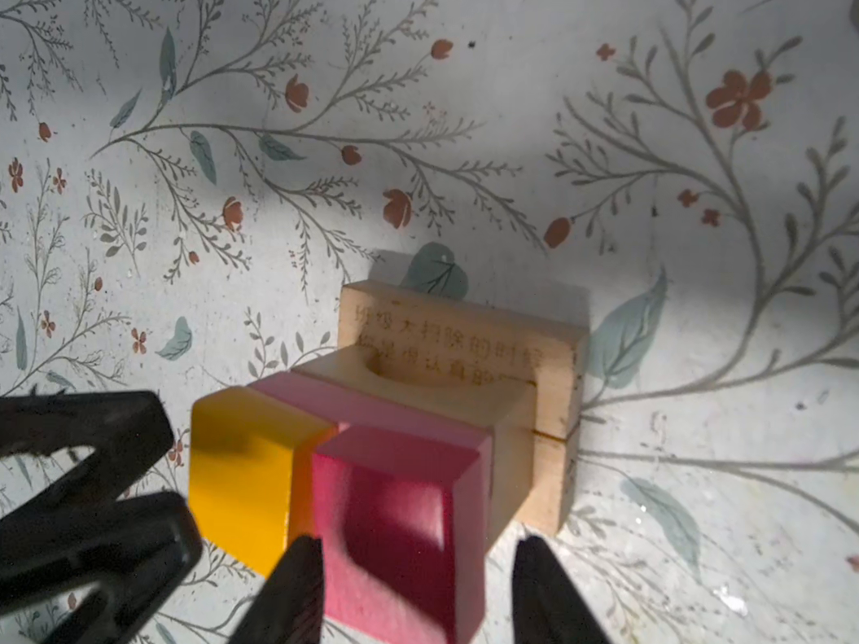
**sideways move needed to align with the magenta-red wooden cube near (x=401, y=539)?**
0.2 cm left.

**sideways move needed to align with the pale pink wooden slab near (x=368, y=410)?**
1.0 cm left.

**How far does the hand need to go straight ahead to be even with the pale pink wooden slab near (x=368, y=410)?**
3.2 cm.

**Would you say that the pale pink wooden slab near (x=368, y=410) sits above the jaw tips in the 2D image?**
Yes.

